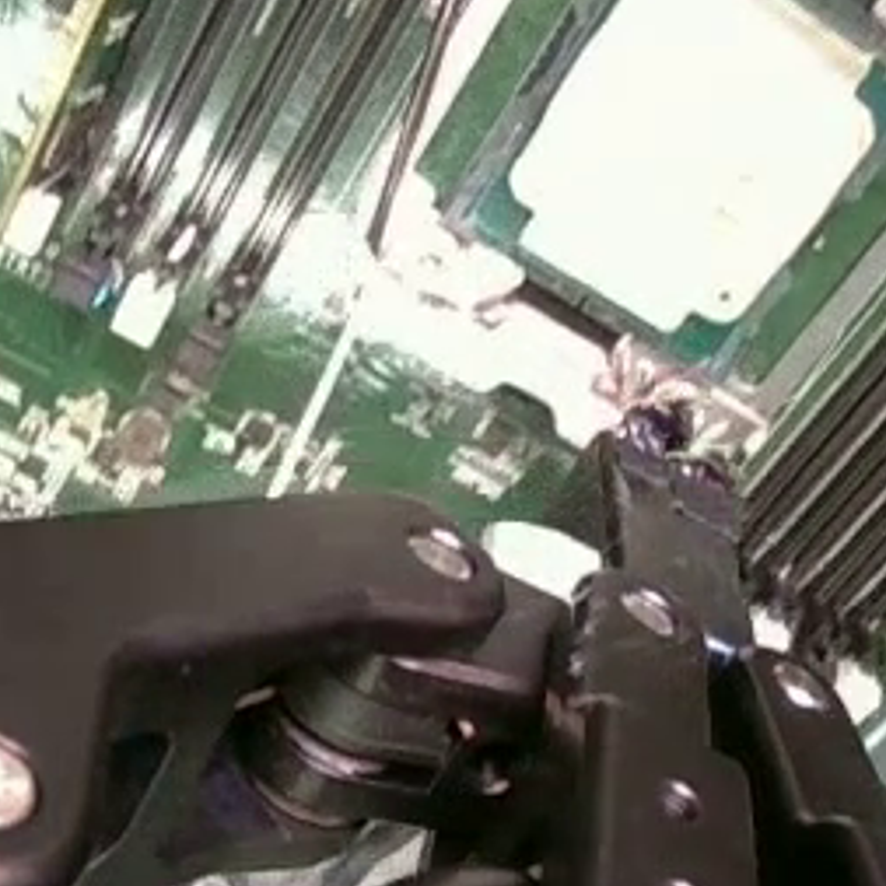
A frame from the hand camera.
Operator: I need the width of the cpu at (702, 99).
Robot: 1.7 in
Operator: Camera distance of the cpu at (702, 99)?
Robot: 7.8 in
